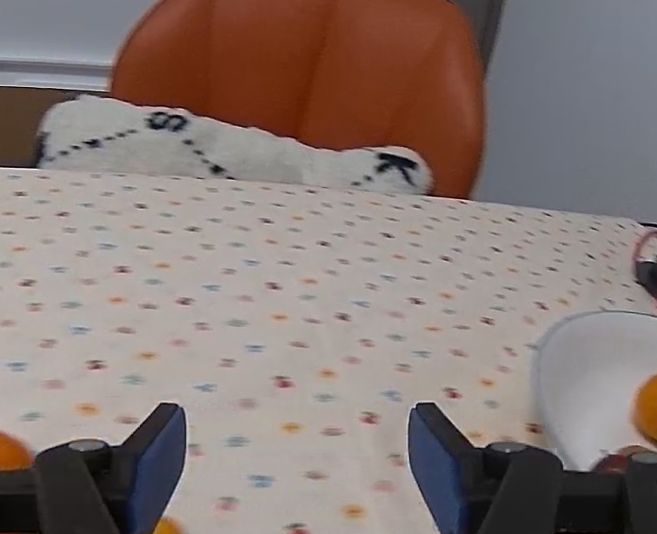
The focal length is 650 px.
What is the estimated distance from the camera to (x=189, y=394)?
0.281m

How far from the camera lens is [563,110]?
4.791 feet

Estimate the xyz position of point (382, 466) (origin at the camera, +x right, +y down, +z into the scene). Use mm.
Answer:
(24, 85, 268)

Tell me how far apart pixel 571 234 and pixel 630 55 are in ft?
3.008

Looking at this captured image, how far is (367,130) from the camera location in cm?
80.1

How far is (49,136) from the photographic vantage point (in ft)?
2.343

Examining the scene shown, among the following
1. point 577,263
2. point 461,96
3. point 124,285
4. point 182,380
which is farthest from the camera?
point 461,96

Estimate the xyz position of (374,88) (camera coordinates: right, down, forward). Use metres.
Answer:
(0.058, -0.224, 0.791)

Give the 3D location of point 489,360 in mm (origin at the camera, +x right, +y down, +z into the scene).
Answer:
(91, 52, 354)

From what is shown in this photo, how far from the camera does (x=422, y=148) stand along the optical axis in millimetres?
753

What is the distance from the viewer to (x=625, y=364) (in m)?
0.335

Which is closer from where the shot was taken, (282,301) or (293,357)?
(293,357)

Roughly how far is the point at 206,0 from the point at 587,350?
668mm

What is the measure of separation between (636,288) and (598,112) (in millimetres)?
998

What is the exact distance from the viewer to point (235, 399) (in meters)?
0.286

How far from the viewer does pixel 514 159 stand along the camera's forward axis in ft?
5.443

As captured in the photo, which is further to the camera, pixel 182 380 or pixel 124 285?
pixel 124 285

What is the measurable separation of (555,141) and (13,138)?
1340 mm

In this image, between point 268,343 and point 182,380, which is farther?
point 268,343

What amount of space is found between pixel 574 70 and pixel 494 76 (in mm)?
366

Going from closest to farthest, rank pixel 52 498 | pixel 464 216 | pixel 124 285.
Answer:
pixel 52 498
pixel 124 285
pixel 464 216

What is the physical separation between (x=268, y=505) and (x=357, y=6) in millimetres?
709

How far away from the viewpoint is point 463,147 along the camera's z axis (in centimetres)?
72.4
